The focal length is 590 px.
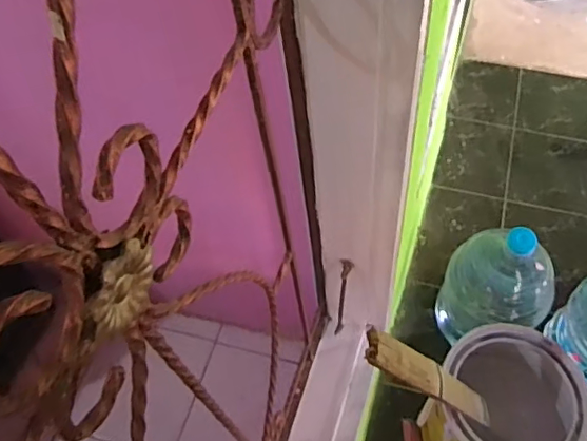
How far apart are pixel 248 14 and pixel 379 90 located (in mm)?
193

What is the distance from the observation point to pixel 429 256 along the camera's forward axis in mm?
1675

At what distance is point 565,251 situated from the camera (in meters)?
1.704

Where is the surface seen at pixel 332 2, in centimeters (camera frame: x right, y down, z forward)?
(3.5, -18.8, 50.2)

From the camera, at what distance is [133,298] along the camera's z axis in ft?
1.174

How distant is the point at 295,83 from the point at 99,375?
110.6cm

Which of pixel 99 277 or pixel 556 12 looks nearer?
pixel 99 277

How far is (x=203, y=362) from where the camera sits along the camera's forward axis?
1579mm

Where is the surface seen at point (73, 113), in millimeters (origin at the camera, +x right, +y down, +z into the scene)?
(-96, -48, 269)

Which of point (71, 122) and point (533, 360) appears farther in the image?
point (533, 360)

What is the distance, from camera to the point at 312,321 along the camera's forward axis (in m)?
1.140

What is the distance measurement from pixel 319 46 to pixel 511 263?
0.873 metres

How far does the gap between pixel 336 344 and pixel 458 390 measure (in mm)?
748

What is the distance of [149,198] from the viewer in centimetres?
36.0

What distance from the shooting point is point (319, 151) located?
0.713 m

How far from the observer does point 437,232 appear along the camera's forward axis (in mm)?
1716

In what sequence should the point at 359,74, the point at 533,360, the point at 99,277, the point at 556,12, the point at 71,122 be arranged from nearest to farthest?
1. the point at 71,122
2. the point at 99,277
3. the point at 533,360
4. the point at 359,74
5. the point at 556,12

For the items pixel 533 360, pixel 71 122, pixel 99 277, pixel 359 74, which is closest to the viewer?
pixel 71 122

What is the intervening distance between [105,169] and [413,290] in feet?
4.613

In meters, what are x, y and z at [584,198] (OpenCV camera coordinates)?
(0.951, -0.072, 1.842)

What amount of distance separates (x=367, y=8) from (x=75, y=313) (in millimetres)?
342

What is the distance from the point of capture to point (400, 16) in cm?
49.3
